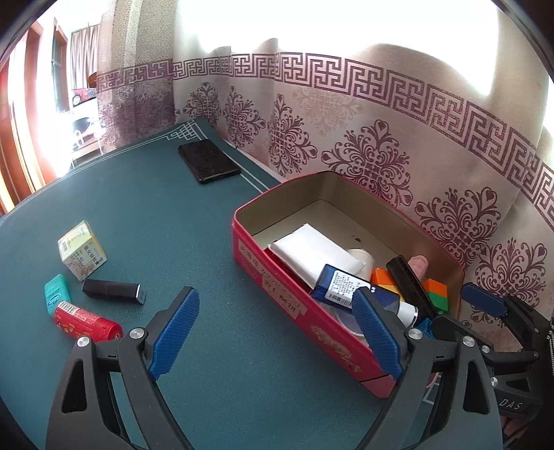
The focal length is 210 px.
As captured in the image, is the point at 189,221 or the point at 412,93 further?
the point at 189,221

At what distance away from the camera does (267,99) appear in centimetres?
33.4

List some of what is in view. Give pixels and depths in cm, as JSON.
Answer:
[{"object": "table mat", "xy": [173, 215], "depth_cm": 27.5}, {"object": "curtain", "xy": [346, 104], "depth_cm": 22.3}]

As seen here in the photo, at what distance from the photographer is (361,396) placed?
0.458 feet

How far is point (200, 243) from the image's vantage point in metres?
0.248

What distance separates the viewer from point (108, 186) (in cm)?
30.7

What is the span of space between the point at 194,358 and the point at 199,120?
1.746 feet

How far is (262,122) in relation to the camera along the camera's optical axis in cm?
37.5

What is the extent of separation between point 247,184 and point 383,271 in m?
0.242

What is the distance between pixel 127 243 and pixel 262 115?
0.324 metres

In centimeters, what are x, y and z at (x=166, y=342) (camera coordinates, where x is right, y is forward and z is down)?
(-4.3, 6.9, 4.4)

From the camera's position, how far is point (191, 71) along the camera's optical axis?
0.388 metres

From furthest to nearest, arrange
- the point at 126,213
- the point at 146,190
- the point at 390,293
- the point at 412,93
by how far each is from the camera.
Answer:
1. the point at 146,190
2. the point at 126,213
3. the point at 412,93
4. the point at 390,293

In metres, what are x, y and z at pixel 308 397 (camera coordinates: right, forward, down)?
(0.030, 0.141, 0.143)

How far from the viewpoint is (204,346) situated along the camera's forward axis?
0.165 metres

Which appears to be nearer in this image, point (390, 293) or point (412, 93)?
point (390, 293)

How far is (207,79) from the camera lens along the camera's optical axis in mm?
414

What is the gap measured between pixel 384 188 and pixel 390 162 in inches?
1.49
